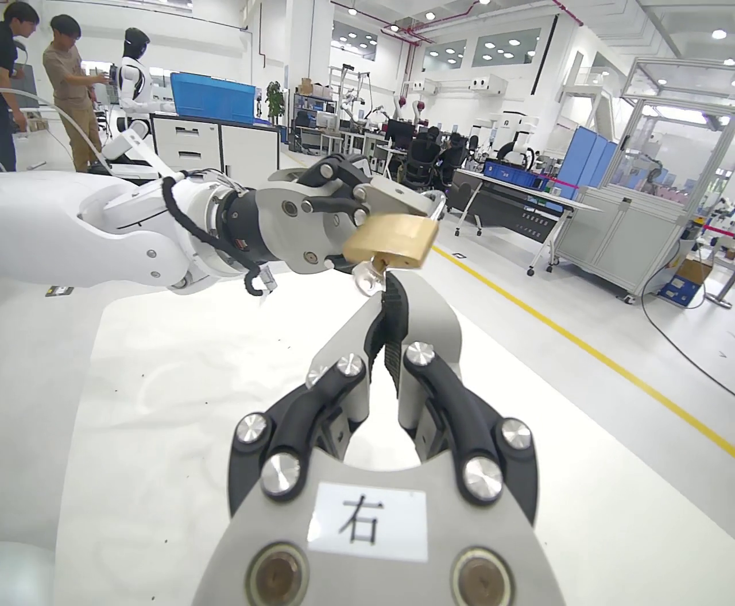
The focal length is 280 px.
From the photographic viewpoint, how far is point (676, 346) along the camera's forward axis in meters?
1.92

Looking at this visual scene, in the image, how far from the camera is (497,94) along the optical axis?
216.68 inches

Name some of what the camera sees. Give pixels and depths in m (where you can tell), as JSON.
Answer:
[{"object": "squat brass padlock", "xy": [390, 244], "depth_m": 0.152}, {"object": "small silver key", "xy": [368, 280]}, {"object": "steel shackle", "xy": [440, 206]}]

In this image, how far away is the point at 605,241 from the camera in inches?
102.85

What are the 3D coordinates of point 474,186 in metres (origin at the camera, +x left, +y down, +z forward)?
(-1.272, -1.290, 3.544)

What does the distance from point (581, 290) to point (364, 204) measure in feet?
10.02

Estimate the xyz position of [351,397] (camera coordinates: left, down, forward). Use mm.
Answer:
(7, 33, 83)

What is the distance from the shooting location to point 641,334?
2.01 m

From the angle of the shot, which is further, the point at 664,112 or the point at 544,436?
the point at 664,112

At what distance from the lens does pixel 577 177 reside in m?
5.07

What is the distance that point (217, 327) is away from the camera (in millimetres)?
437

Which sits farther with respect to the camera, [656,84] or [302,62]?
[302,62]

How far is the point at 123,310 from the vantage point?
1.440 ft

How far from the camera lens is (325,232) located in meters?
0.18

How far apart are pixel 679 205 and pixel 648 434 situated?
2015 millimetres

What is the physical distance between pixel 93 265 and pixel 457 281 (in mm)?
2380

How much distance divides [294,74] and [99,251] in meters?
6.52

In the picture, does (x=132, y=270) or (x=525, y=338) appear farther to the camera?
(x=525, y=338)
